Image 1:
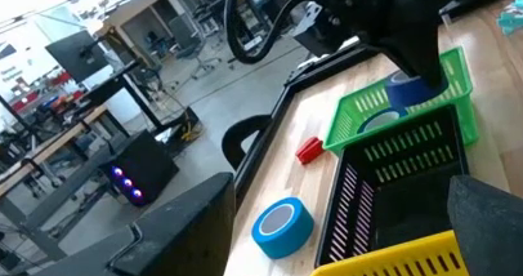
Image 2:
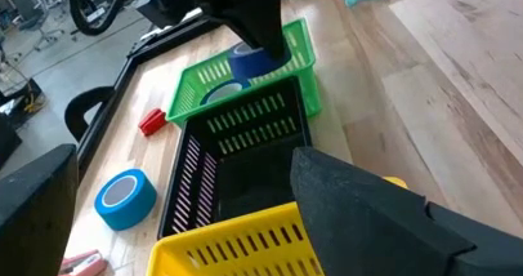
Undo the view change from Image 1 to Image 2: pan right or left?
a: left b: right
a
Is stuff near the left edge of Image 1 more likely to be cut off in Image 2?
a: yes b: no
a
